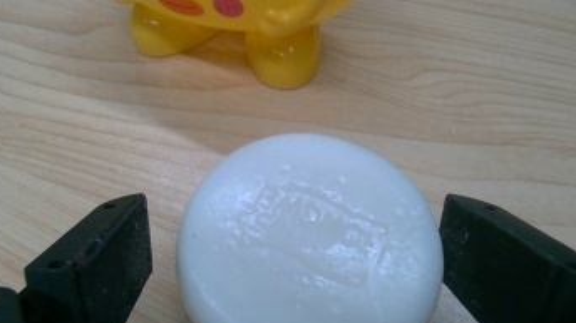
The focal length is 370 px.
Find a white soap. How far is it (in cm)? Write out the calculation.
Position in the image: (310, 253)
Opposite edges: (178, 264), (441, 264)
Size in pixels = 441 − 178 = 263 px
Real size ≈ 6.1 cm
Distance from the camera = focal length × real size / size in pixels = 370 × 6.1 / 263 = 8.6 cm
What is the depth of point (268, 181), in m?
0.090
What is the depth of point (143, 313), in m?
0.113
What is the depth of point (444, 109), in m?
0.147
